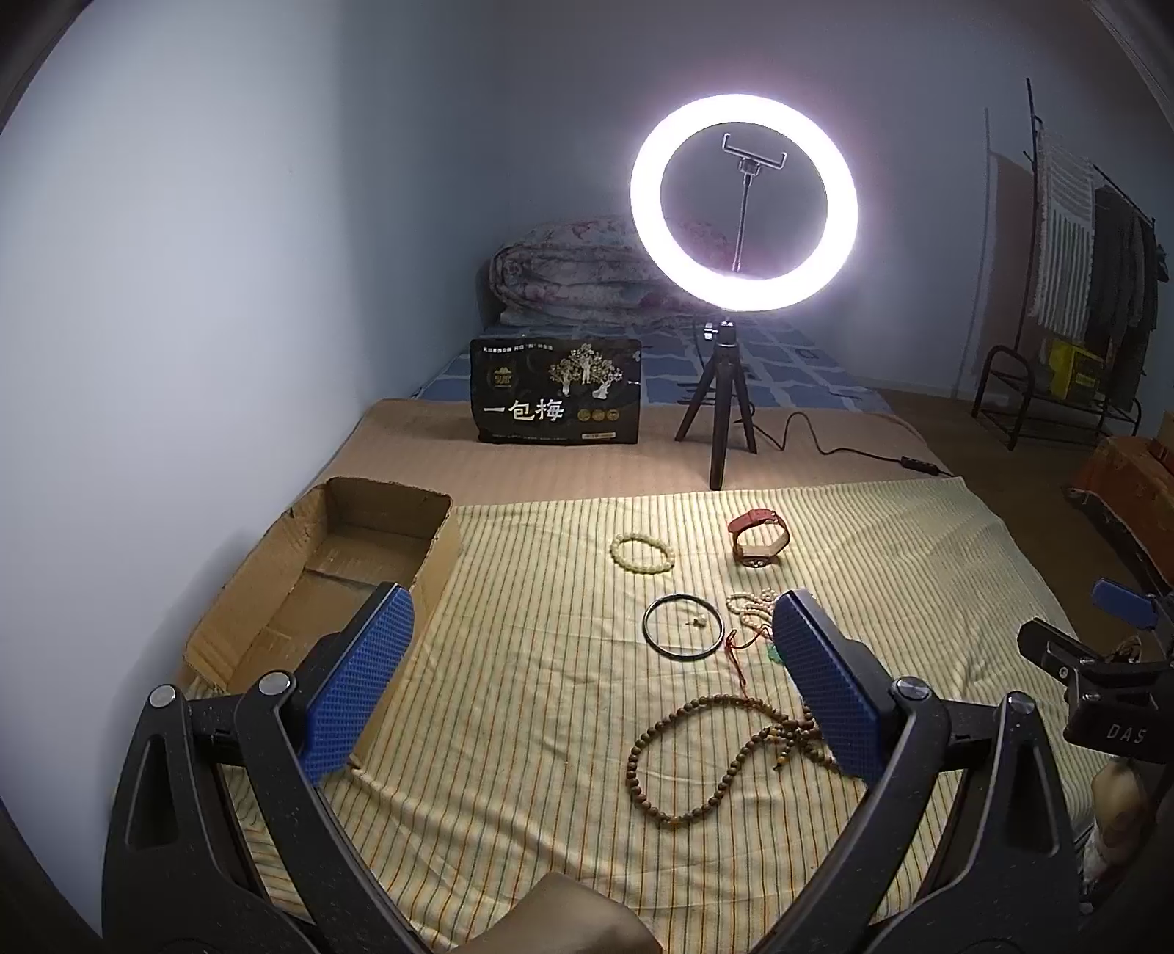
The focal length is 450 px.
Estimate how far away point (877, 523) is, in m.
0.458
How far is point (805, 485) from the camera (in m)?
0.543
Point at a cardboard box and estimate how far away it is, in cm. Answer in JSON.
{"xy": [352, 534], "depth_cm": 43.5}
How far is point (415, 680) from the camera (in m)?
0.307
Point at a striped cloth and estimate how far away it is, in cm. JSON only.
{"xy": [532, 680], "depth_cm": 31.5}
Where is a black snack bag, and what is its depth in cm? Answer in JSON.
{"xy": [532, 389], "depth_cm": 60.7}
